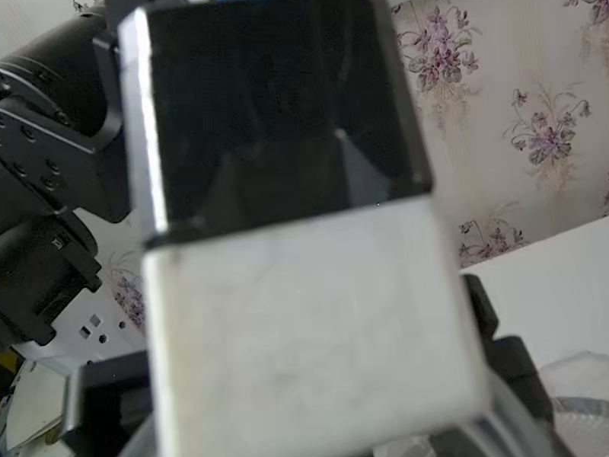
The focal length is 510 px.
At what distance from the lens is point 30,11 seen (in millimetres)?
593

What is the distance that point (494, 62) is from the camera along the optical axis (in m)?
0.618

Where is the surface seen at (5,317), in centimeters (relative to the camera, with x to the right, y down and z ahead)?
(-20.0, 5.3, 38.0)

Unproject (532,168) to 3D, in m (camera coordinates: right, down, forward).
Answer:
(0.331, -0.081, 0.705)

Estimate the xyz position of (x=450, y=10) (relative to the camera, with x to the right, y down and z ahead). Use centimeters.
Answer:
(17.9, -24.8, 58.2)

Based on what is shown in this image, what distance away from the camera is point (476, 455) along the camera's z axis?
73 millimetres

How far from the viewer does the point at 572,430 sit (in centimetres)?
27.1

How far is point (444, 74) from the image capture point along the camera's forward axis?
2.063 feet

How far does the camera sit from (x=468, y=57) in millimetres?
615

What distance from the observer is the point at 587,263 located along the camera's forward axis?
646mm

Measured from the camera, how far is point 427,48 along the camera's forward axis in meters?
0.610

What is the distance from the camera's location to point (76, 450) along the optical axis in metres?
0.118
